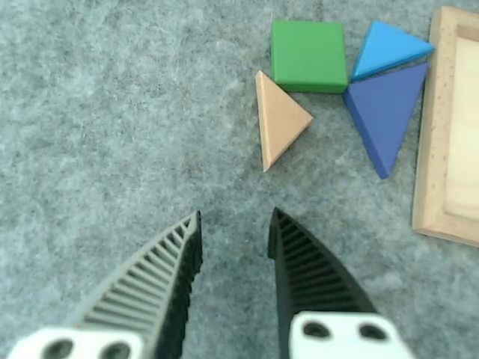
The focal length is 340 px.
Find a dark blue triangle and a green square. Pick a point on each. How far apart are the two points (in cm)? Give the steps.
Dark blue triangle: at (379, 102), depth ≈ 16.2 cm
Green square: at (308, 57), depth ≈ 16.1 cm
Gap across the image ≈ 4.0 cm
Depth gap = 16.2 − 16.1 = 0.1 cm
Distance = √(gap across the image² + depth gap²) = √(4.0² + 0.1²) = 4.0 cm
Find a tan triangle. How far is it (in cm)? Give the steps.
Pixel: (283, 119)
Edges: (259, 121), (312, 116)
Apparent span = √((312 − 259)² + (121 − 116)²) = 53 px
True span ≈ 2.5 cm
Distance = focal length × true span ÷ apparent span = 340 × 2.5 ÷ 53 = 16.0 cm
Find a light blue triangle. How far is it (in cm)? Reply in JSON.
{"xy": [390, 48], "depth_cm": 16.8}
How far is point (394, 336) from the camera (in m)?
0.073
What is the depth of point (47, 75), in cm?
15.7
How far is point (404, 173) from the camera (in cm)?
16.4
